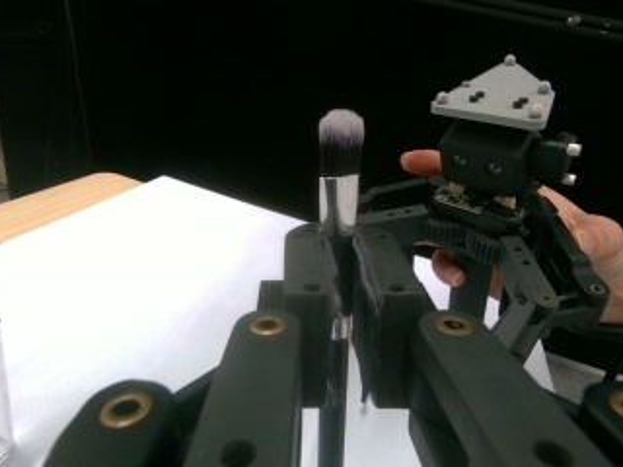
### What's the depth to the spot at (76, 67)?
Around 48.7 inches.

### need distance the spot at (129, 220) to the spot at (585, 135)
The distance is about 41.4 inches.

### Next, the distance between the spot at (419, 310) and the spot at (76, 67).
That's roughly 57.5 inches.

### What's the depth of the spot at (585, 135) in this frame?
The depth is 40.5 inches.

